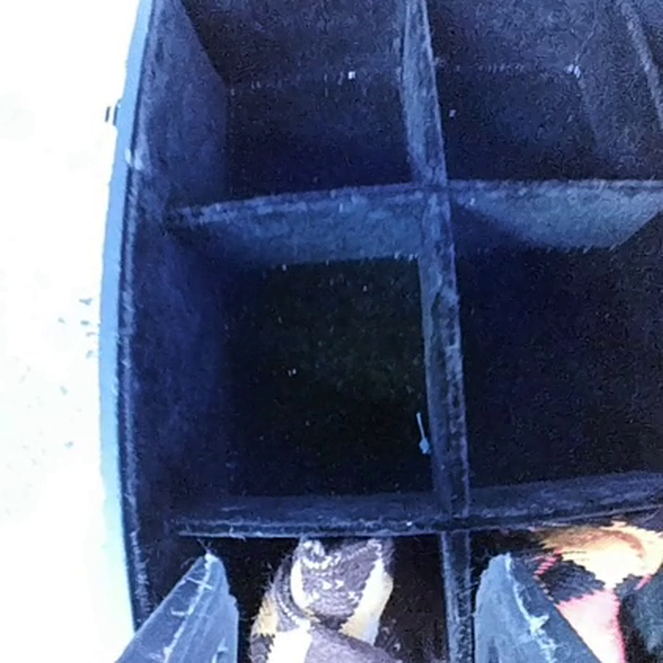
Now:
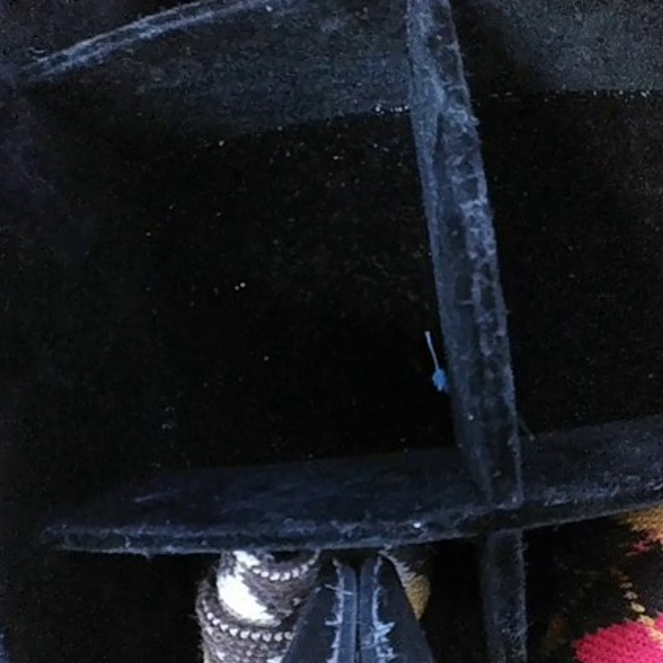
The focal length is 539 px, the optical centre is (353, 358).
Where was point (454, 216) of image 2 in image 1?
[441, 352]
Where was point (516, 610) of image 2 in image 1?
[464, 578]
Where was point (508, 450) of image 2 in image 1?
[462, 484]
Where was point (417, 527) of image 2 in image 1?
[408, 525]
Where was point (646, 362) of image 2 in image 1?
[568, 440]
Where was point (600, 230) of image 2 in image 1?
[542, 349]
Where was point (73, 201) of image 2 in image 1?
[191, 306]
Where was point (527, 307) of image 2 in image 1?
[486, 400]
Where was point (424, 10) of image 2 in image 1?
[435, 223]
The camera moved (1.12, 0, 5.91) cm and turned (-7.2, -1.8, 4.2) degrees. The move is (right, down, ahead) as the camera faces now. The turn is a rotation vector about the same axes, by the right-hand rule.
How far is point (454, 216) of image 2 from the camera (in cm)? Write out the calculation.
In image 1: (441, 352)
Lens distortion: small
With the camera's turn undone = (441, 352) rotated by (7.2, 1.8, -4.2) degrees = (456, 276)
Shift in y = 276 - 216 = 60 px
Pixels from centre = 276 - 358 = -82 px
Depth = (focal length * move down - pixels from centre * move ahead) / shift = (539 * 0 - (-82) * 5.91) / 60 = (0 - (-484.62)) / 60 = 484.62 / 60 = 8.1 cm
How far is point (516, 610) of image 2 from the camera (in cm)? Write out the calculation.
In image 1: (464, 578)
Lens distortion: too large to triangulate
Depth ≈ 7.0 cm
